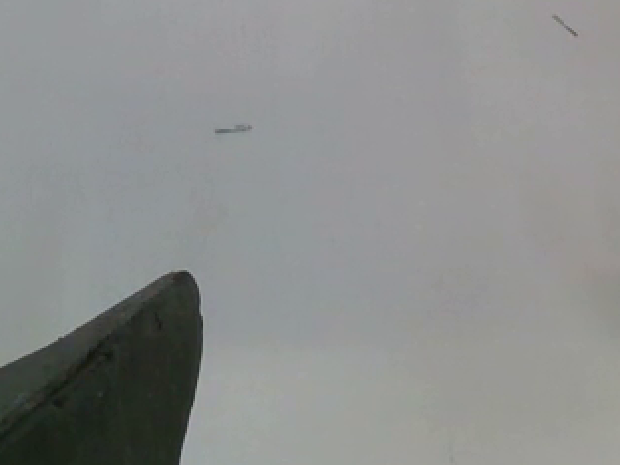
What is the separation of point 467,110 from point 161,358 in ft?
0.67

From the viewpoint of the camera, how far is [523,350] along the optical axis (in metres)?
0.28

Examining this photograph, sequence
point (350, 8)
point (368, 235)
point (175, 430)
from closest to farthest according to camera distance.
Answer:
1. point (175, 430)
2. point (368, 235)
3. point (350, 8)

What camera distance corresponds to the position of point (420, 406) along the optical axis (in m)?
0.28

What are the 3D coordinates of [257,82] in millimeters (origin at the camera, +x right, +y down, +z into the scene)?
(-18, -53, 307)

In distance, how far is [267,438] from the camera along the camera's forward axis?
26.9 centimetres

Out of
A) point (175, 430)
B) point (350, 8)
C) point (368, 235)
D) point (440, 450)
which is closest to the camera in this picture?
point (175, 430)

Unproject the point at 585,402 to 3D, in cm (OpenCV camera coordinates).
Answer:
(9.2, 5.7, 27.8)

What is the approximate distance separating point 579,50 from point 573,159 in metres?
0.05

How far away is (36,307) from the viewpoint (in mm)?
277

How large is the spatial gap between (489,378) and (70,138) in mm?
160

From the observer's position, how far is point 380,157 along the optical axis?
0.989 feet

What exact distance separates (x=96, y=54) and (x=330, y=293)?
0.381ft

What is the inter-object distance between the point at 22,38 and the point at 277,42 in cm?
8.6

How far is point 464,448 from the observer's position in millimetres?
271

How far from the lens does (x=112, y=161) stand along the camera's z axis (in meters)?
0.29

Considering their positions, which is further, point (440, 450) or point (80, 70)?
point (80, 70)

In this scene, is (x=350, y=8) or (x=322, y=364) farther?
(x=350, y=8)

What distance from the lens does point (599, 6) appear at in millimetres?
329

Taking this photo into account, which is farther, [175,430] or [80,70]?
[80,70]

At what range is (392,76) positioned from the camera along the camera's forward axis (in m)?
0.31

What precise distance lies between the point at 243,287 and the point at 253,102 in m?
0.07

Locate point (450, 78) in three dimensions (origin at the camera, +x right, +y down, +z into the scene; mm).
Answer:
(52, -57, 314)
